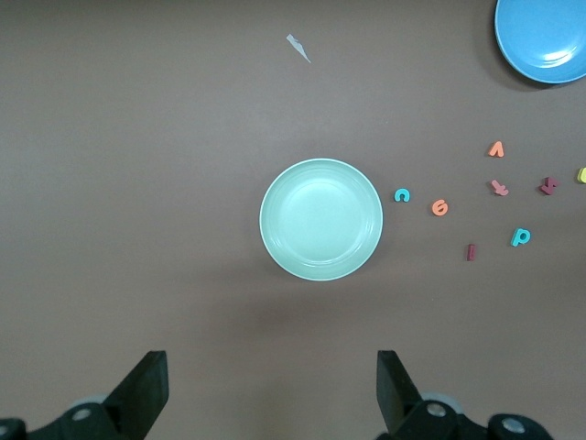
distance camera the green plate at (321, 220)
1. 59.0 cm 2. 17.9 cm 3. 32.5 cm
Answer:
1
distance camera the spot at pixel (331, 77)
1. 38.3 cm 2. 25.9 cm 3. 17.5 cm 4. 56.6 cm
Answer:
4
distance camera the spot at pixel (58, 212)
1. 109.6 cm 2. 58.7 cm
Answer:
2
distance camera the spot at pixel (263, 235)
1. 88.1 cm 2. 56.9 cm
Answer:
2
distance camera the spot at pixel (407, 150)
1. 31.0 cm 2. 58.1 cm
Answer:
2
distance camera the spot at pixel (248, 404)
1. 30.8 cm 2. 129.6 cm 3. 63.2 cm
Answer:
3
